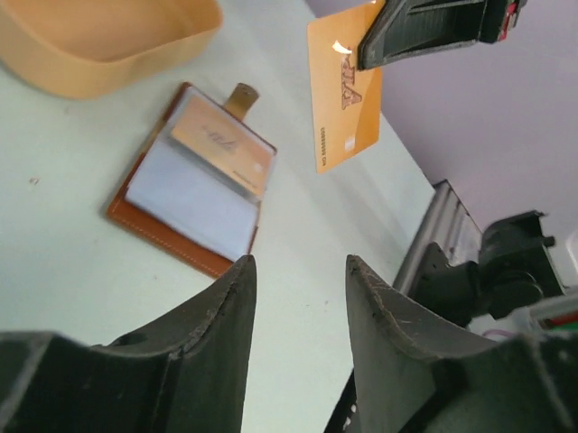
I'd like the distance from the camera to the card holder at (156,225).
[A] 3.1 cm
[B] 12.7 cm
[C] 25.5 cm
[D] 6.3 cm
[C] 25.5 cm
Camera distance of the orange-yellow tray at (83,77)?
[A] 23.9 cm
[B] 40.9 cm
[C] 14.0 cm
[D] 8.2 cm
[A] 23.9 cm
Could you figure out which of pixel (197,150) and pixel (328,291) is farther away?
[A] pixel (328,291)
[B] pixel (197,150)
[A] pixel (328,291)
